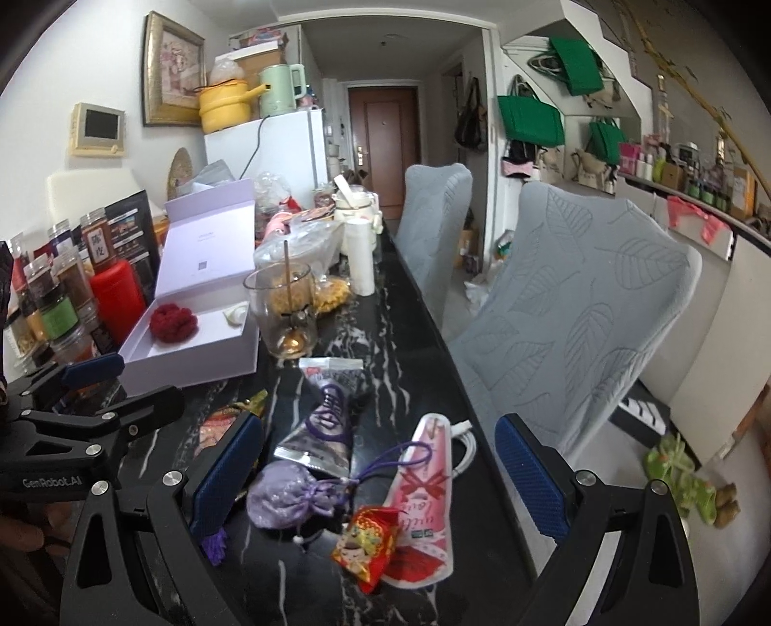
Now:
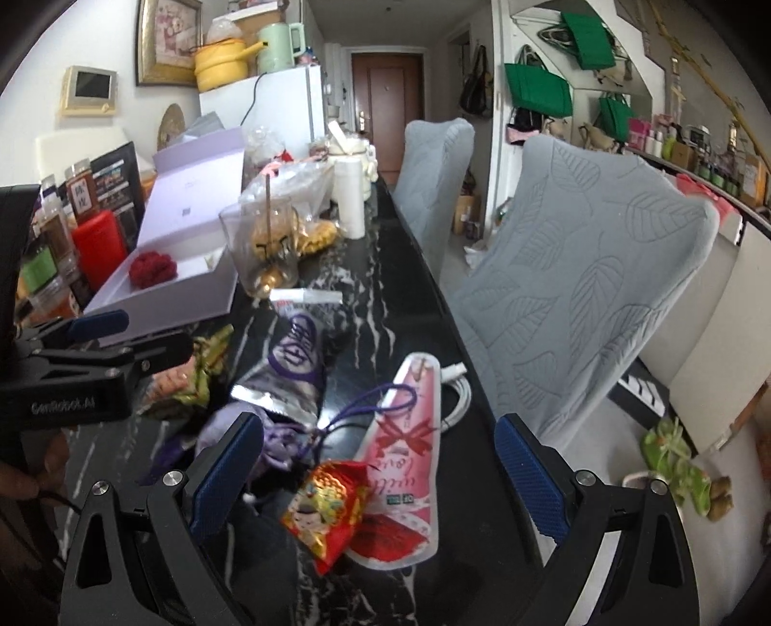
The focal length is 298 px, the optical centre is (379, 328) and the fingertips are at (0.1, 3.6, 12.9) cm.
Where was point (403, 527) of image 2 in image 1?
[425, 554]
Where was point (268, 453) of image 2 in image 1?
[314, 503]
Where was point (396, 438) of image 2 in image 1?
[416, 486]
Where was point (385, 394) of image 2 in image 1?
[405, 450]
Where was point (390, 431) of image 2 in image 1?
[411, 481]
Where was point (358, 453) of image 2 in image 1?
[387, 499]
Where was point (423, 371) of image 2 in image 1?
[436, 430]
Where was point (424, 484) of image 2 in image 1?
[441, 521]
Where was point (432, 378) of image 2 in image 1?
[444, 435]
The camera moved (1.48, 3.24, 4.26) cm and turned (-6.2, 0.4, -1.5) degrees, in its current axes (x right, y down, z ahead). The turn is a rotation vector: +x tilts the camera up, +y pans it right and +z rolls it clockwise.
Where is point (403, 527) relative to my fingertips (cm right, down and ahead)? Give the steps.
In image 1: (425, 554)
Lens distortion: too large to triangulate
Depth by eye ≈ 14.3 cm
Right of the camera ≈ 1.4 cm
Down from the camera ≈ 11.4 cm
Offset = (right, down, depth) - fingertips = (1.4, 11.4, 14.3) - (0.1, 3.6, 12.9) = (1.3, 7.8, 1.4) cm
Would the fingertips close on that exact spot? no
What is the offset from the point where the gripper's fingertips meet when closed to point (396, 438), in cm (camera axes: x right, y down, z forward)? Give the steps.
In image 1: (416, 486)
Lens distortion: too large to triangulate
Depth by eye ≈ 18.1 cm
Right of the camera ≈ 1.1 cm
Down from the camera ≈ 7.0 cm
Offset = (right, down, depth) - fingertips = (1.1, 7.0, 18.1) - (0.1, 3.6, 12.9) = (1.0, 3.4, 5.2) cm
Would the fingertips close on that exact spot? no
